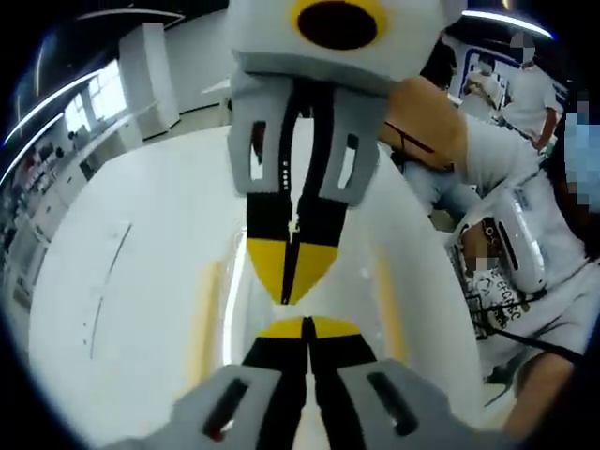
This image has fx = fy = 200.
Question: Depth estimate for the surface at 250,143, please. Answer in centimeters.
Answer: about 8.7 centimeters

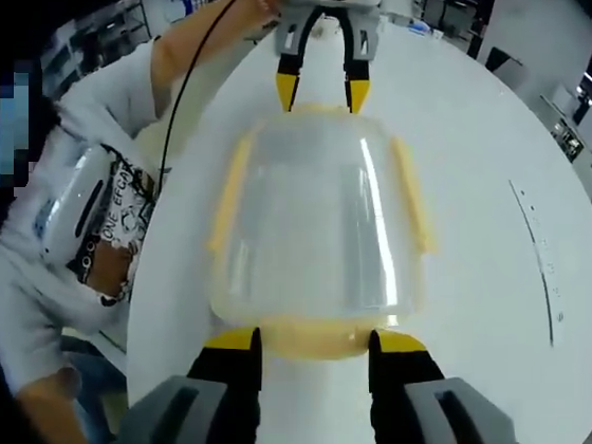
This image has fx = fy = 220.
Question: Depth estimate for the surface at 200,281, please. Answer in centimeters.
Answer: about 21.6 centimeters

